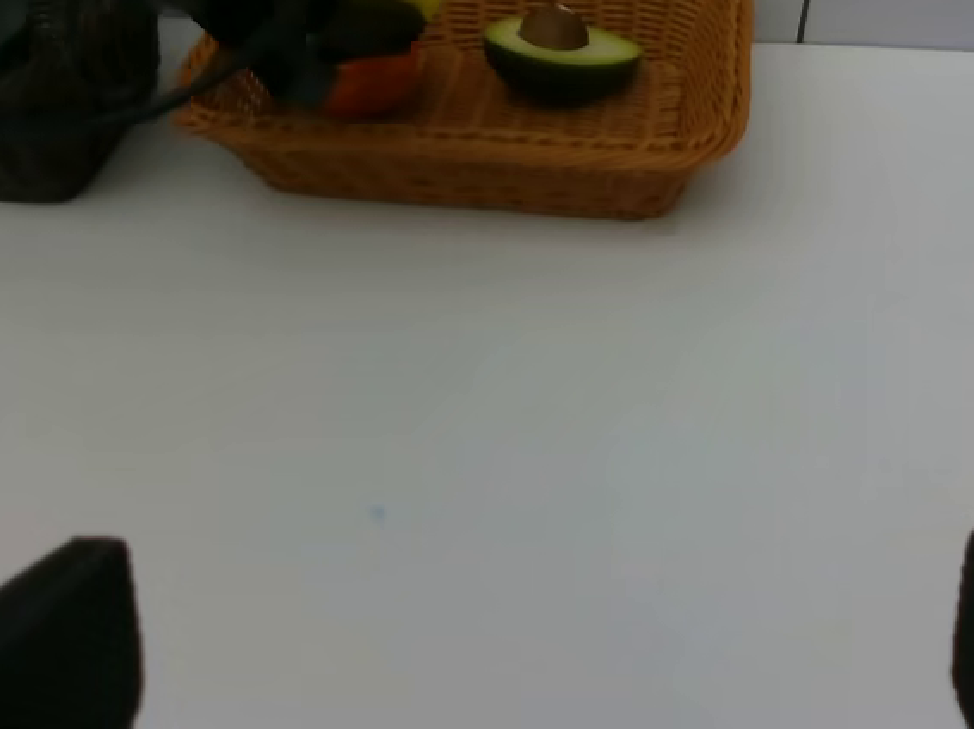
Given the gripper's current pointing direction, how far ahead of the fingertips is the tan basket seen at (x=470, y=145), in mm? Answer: The forward distance from the fingertips along the approach axis to the tan basket is 392 mm.
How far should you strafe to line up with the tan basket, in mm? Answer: The side offset from the fingertips to the tan basket works out to 27 mm to the left.
